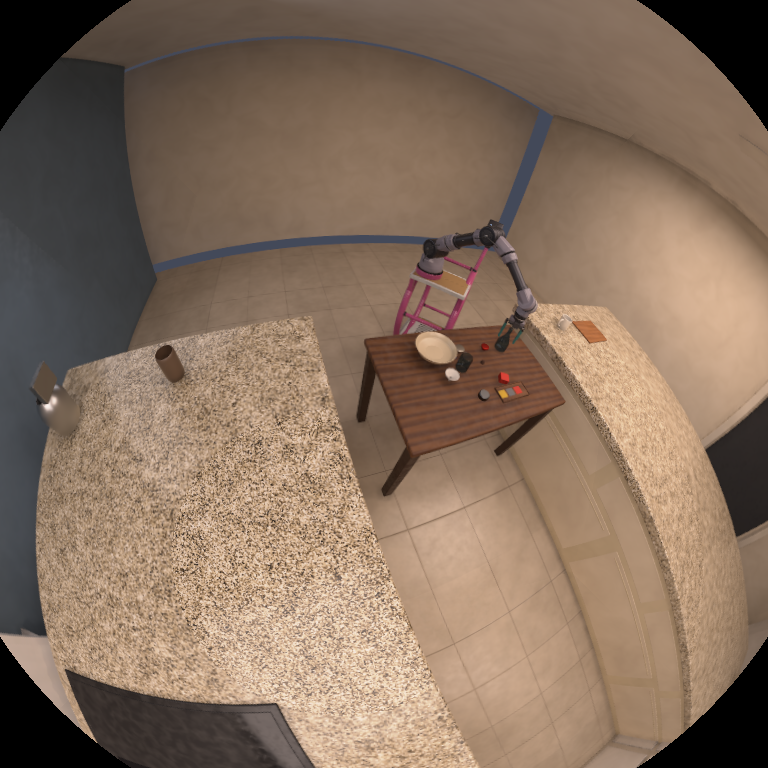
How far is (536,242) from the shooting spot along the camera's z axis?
377.1cm

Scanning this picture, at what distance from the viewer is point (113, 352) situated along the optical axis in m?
1.788

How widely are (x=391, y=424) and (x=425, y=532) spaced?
2.819 feet

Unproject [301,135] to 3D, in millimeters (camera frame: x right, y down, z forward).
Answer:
(-1108, -3337, 2544)

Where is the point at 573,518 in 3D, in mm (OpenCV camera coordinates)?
(1363, 967, 1503)

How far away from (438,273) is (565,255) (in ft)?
10.616

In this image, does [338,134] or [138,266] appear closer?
[138,266]

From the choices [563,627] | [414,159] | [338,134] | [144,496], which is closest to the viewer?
[144,496]

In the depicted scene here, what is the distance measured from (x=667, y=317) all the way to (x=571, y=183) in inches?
94.44

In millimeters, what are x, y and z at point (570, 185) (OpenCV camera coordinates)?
(2821, -3002, 2749)

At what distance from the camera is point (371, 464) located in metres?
1.912

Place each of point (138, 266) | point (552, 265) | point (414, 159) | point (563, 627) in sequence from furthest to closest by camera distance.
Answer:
point (552, 265), point (414, 159), point (138, 266), point (563, 627)

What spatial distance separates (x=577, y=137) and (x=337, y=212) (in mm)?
4050

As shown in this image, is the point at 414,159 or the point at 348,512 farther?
the point at 414,159

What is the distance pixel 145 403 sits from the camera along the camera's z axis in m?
0.869

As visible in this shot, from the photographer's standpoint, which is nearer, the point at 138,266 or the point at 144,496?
the point at 144,496

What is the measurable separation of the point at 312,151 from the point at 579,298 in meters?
4.406

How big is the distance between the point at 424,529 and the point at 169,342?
1.884m

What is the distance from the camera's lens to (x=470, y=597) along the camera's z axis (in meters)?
1.401

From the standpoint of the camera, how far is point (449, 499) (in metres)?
1.833

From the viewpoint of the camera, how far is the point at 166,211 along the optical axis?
2559 mm

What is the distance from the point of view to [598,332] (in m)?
1.846

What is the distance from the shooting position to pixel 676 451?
121.5 cm
